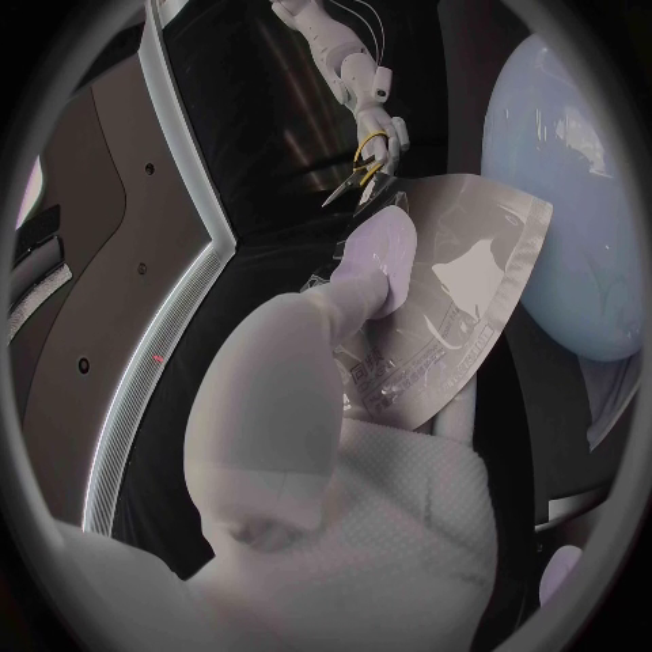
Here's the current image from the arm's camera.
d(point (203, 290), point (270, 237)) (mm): 671
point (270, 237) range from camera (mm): 1474
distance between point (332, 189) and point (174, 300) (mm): 1294
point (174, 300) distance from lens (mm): 1053
